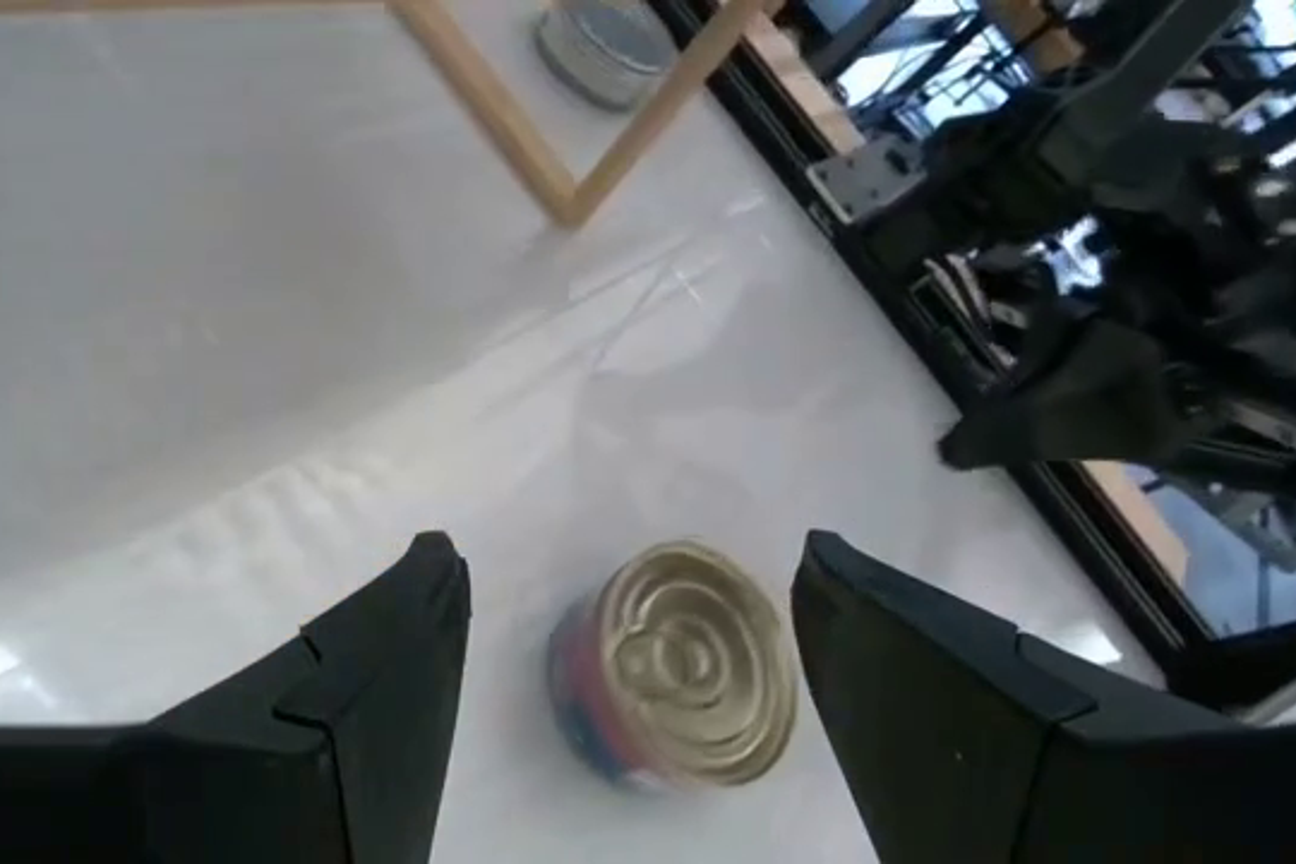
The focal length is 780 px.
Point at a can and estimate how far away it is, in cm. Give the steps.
Location: (675, 682)
Edge pixels: (604, 587), (751, 780)
Size in the image = sqrt((751 - 604)^2 + (780 - 587)^2) = 243 px
Physical size ≈ 8.0 cm
Distance from the camera = focal length * physical size / size in the image = 780 * 8.0 / 243 = 25.7 cm
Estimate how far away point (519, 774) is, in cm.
26.4
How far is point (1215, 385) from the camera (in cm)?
27.6
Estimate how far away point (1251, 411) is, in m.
0.27
